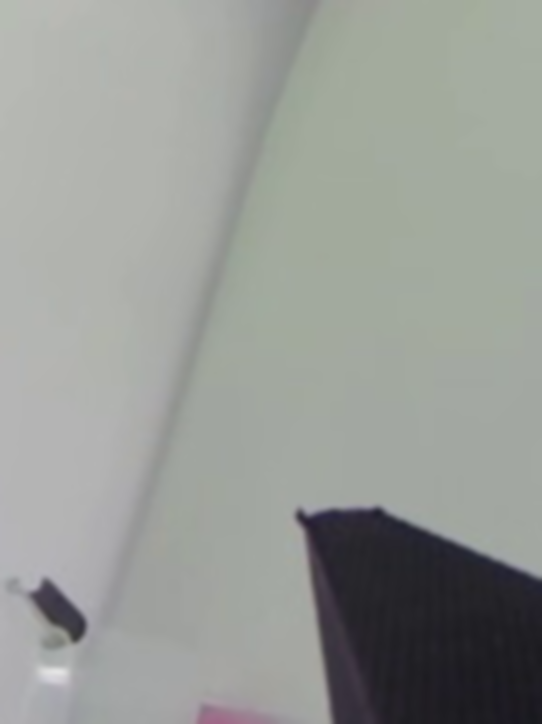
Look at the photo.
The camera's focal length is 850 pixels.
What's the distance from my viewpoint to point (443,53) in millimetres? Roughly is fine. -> approximately 534 mm
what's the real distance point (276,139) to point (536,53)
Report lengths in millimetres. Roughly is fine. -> approximately 367 mm
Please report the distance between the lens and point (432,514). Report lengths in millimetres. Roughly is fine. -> approximately 429 mm
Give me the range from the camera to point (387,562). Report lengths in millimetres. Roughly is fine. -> approximately 95 mm
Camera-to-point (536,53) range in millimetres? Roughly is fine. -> approximately 443 mm
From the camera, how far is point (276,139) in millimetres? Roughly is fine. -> approximately 776 mm
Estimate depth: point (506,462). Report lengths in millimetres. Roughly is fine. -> approximately 392 mm
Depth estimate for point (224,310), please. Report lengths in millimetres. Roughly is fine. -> approximately 779 mm
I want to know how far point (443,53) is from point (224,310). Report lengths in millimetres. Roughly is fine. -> approximately 332 mm
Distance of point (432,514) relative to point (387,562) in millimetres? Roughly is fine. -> approximately 347 mm
